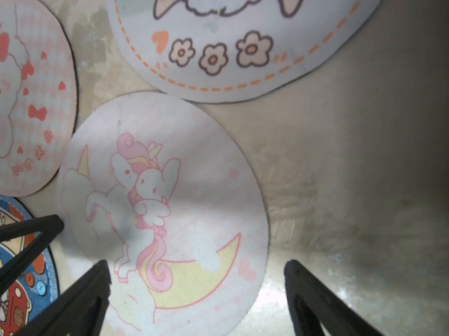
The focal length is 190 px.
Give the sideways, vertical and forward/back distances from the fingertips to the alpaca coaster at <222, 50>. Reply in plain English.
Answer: To touch the alpaca coaster at <222, 50>, the robot must shift its gripper 14 millimetres to the right, 95 millimetres up and 74 millimetres forward.
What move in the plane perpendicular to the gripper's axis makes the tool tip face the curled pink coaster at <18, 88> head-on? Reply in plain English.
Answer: The sideways and vertical offset from the gripper's axis to the curled pink coaster at <18, 88> is 174 millimetres to the left and 70 millimetres up.
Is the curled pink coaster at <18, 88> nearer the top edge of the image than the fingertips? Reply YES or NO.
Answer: YES.
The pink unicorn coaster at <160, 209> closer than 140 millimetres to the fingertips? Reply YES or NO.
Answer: YES
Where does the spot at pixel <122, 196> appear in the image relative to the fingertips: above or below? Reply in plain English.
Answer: The spot at pixel <122, 196> appears above the fingertips in the image.
